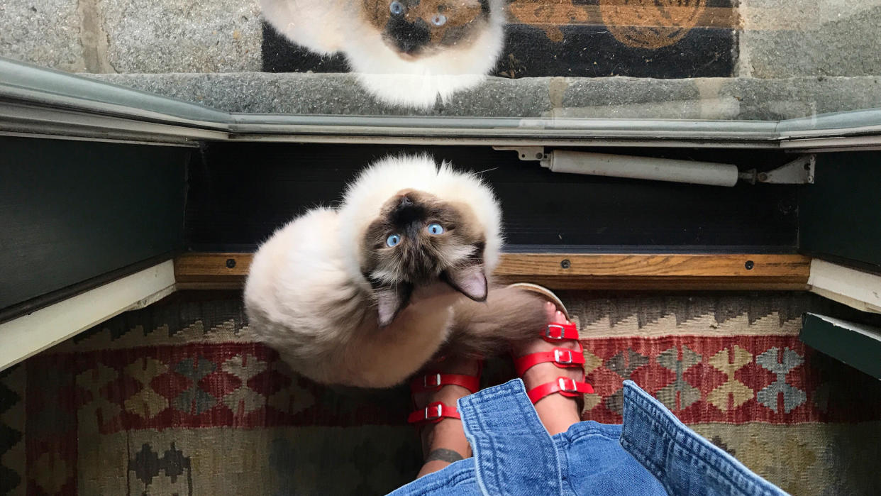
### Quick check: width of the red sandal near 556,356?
Best guess: 10.1 cm.

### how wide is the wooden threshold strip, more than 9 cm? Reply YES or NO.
NO

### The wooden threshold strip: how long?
About 91.1 cm, I think.

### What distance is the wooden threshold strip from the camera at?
I'd estimate 81.3 cm.

